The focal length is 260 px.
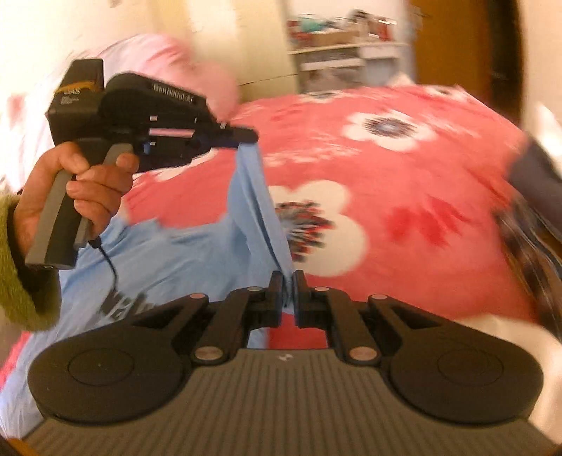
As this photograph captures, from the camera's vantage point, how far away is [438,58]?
4.807ft

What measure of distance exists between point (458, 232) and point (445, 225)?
0.072ft

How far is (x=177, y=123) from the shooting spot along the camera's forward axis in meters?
0.186

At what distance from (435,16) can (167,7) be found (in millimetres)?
2087

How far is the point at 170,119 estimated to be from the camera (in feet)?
0.585

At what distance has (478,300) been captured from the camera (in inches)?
8.33

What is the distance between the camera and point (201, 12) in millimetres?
1499

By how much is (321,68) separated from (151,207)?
167.5 centimetres

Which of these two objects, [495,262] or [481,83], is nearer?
[495,262]

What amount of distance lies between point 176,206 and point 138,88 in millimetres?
386

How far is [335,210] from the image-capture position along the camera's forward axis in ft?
1.249

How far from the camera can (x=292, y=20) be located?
1.685 metres

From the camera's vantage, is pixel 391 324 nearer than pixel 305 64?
Yes

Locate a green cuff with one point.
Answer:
(20, 267)

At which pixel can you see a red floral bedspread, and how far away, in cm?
(403, 196), 37.2 cm

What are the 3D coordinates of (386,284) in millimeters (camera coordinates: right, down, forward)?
(109, 74, 263)

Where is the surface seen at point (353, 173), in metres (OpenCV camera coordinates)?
(0.122, -0.075, 0.453)

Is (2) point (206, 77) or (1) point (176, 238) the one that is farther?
(2) point (206, 77)

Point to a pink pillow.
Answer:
(196, 80)

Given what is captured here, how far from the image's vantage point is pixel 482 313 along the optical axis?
19.8 cm
